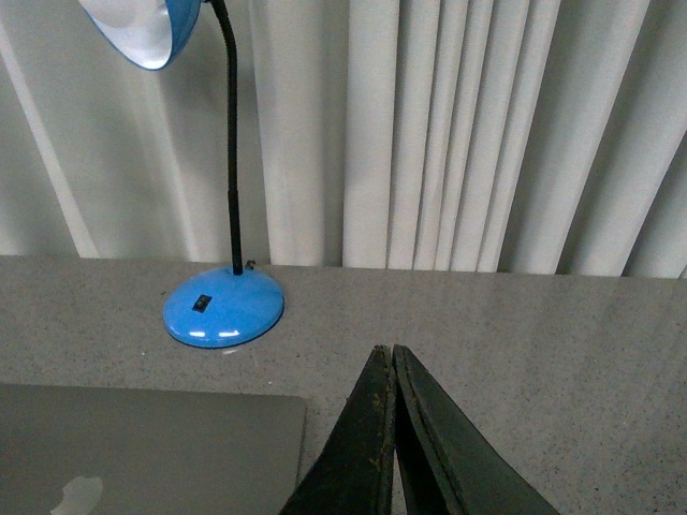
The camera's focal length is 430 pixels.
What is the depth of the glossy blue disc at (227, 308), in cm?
49.5
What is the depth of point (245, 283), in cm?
51.5
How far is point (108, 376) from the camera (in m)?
0.422
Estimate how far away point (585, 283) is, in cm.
56.8
